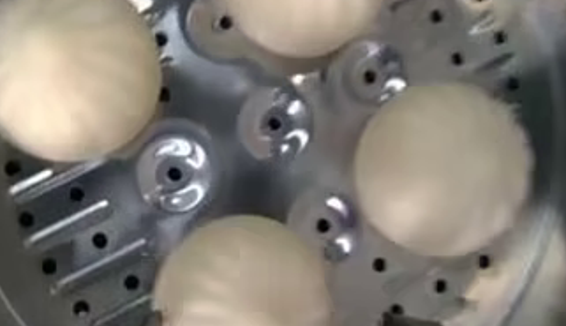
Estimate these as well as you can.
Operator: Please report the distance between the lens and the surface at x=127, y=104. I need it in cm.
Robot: 22.7 cm
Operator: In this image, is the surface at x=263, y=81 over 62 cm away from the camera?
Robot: nope
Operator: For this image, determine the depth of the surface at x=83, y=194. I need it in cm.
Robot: 25.7 cm
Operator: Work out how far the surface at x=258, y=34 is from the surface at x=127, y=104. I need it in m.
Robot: 0.065 m
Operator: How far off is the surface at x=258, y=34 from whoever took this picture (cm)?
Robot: 25.2 cm
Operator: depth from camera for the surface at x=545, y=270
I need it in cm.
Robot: 26.6 cm
